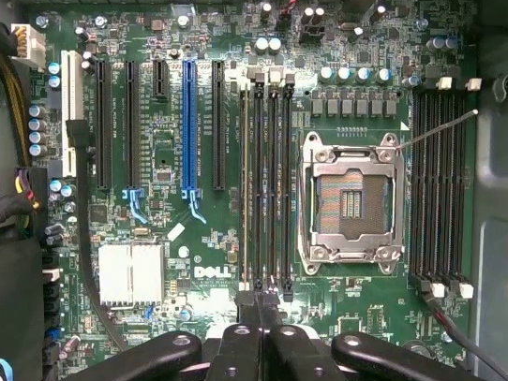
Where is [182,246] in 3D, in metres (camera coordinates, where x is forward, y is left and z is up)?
(0.267, 0.052, -0.041)

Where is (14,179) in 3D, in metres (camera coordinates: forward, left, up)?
(0.250, 0.168, 0.008)

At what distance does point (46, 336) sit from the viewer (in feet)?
0.84

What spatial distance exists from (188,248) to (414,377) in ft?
0.65

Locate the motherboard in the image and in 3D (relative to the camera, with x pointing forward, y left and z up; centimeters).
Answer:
[221,240], at (26.9, 2.4, -3.6)

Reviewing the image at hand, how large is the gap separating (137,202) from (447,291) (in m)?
0.23

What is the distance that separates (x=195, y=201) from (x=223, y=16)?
0.439ft

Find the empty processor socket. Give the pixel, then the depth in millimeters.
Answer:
[352,203], 269 millimeters

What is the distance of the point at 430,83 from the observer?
0.828 ft

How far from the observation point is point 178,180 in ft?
0.87

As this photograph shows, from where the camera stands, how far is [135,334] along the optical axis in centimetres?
26.9

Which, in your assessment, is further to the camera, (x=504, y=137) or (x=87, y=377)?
(x=504, y=137)

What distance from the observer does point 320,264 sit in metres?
0.27

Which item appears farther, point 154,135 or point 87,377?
point 154,135

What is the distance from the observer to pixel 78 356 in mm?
268

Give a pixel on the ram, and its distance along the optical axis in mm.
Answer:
[244,192], 266 mm

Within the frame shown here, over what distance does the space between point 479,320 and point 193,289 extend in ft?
0.69

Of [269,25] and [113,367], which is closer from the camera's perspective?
[113,367]

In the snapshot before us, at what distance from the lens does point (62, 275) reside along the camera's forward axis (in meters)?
0.26

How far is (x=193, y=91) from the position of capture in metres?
0.26
